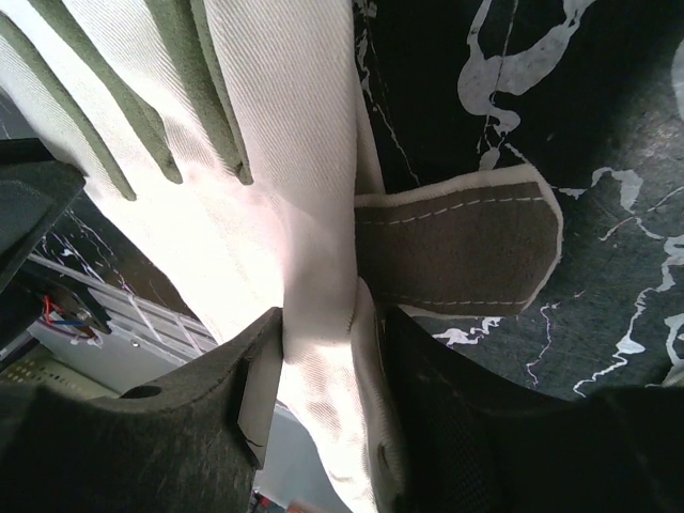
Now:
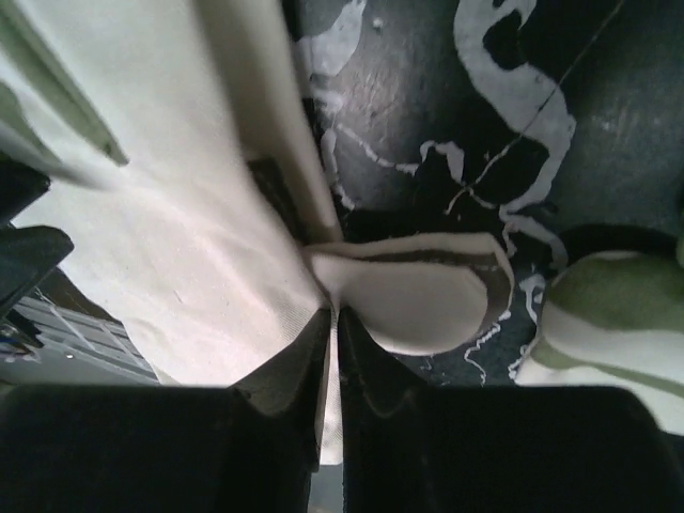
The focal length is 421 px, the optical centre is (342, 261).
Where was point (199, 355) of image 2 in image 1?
hidden
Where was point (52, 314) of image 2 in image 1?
[129, 303]
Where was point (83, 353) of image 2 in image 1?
[149, 343]
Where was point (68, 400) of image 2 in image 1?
on the gripper
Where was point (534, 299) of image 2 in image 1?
[677, 337]
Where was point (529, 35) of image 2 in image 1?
moved
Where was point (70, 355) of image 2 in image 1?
[135, 343]
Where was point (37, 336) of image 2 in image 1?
[108, 322]
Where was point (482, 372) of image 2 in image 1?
hidden
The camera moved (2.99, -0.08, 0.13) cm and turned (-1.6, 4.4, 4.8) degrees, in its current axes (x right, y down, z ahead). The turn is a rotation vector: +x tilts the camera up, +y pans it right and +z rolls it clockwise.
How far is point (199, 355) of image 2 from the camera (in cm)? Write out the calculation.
Match in image 1: hidden, so can't triangulate
Depth by eye: about 20.9 cm
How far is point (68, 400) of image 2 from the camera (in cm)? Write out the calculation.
Match in image 1: it moves with the camera, so can't triangulate
Depth by eye: about 3.2 cm
